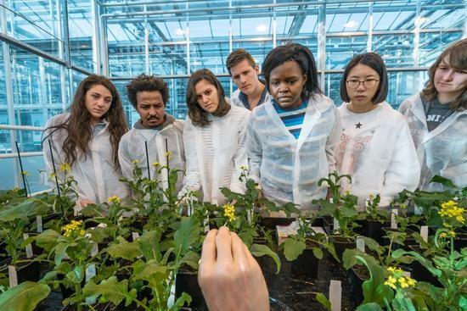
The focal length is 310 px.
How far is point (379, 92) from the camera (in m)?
1.344
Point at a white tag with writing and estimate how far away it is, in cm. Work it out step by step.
Pixel: (88, 277)
Opposite edges: (90, 303), (91, 264)
Apparent size = sqrt((91 - 90)^2 + (303 - 264)^2) = 39 px
True size ≈ 10.7 cm
Depth = focal length * true size / apparent size = 310 * 10.7 / 39 = 85.1 cm
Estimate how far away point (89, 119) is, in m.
1.595
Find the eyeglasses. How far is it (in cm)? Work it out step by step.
Pixel: (365, 83)
Opposite edges: (347, 83), (378, 80)
Apparent size = sqrt((378 - 347)^2 + (83 - 80)^2) = 31 px
True size ≈ 12.8 cm
Depth = focal length * true size / apparent size = 310 * 12.8 / 31 = 128.0 cm
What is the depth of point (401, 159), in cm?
137.0
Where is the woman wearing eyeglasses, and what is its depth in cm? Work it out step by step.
Pixel: (373, 136)
Opposite edges: (359, 56), (386, 205)
Apparent size = sqrt((386 - 359)^2 + (205 - 56)^2) = 151 px
True size ≈ 67.7 cm
Depth = focal length * true size / apparent size = 310 * 67.7 / 151 = 139.0 cm
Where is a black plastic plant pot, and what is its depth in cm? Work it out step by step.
Pixel: (422, 270)
Opposite edges: (408, 247), (437, 286)
Apparent size = sqrt((437 - 408)^2 + (286 - 247)^2) = 49 px
True size ≈ 14.6 cm
Depth = focal length * true size / apparent size = 310 * 14.6 / 49 = 92.4 cm
